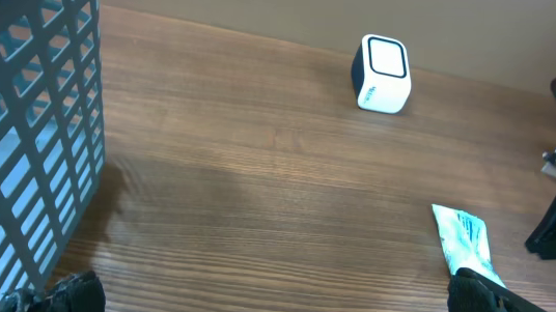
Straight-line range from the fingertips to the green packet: 44.3 cm.
